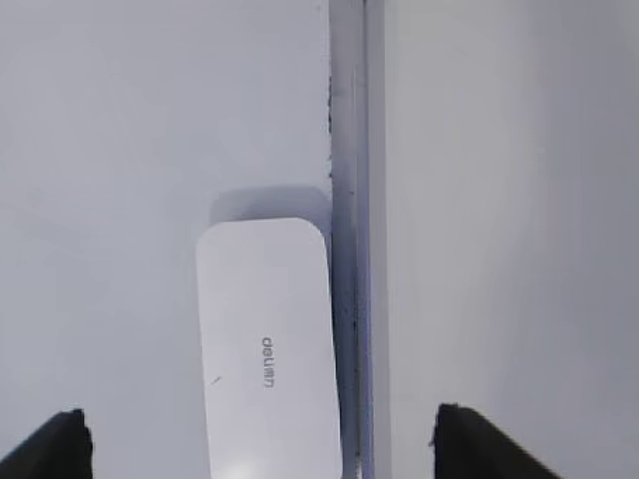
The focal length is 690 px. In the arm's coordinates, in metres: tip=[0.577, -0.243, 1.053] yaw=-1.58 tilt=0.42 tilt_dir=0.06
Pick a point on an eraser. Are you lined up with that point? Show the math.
Eraser: pixel (268, 361)
Where the gripper would land: (265, 358)
Offset right in the image ≈ 0.002 m
Offset up in the image ≈ -0.002 m
Image right, in the arm's axes = (cos(yaw), sin(yaw)) = (cos(-1.58), sin(-1.58)) = (-0.009, -1.000)
Image up, in the arm's axes = (-sin(yaw), cos(yaw)) = (1.000, -0.009)
Move = offset right × image right + offset up × image up = 0.002 × (-0.009, -1.000) + (-0.002) × (1.000, -0.009) = (-0.002, -0.002) m
Goal = tip + move = (0.577, -0.243) + (-0.002, -0.002) = (0.575, -0.245) m
Distance to move = √((-0.002)² + (-0.002)²) = 0.003 m
Lined up (within 0.02 m)? 0.003 < 0.02, so yes
